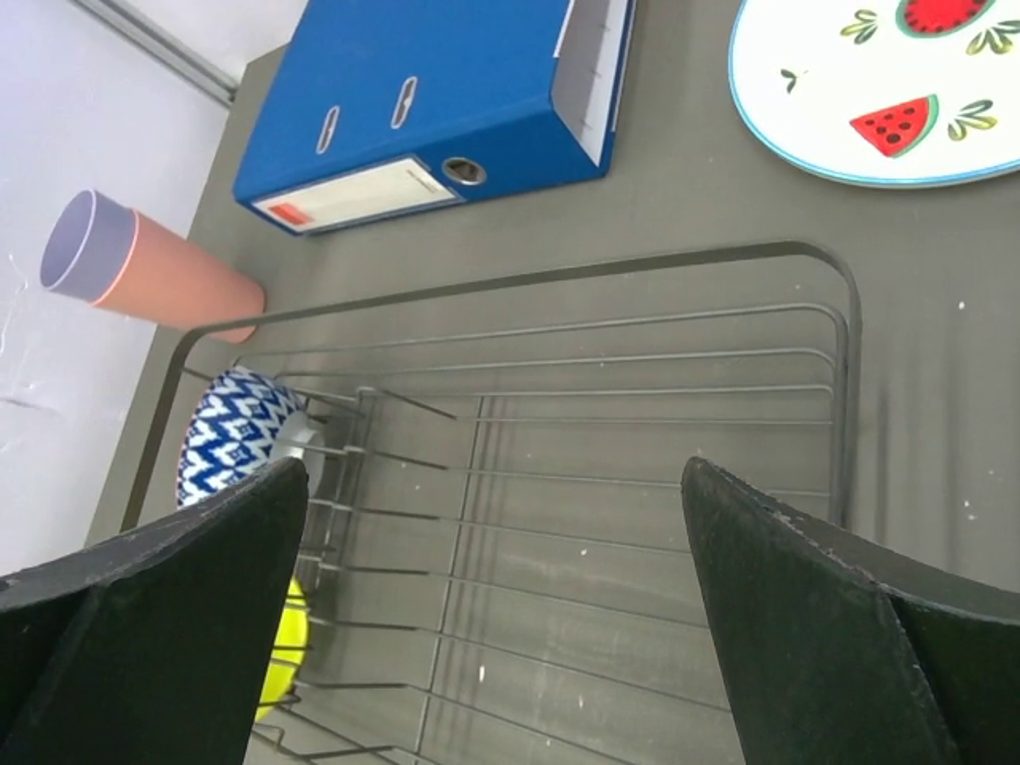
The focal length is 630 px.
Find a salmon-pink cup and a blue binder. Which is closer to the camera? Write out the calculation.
Salmon-pink cup: at (112, 258), depth: about 47.2 cm
Blue binder: at (405, 104), depth: about 41.1 cm
Comparison: 41.1 < 47.2
Closer: blue binder
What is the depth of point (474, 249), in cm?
44.4
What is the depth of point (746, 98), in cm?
33.2
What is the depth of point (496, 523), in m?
0.365
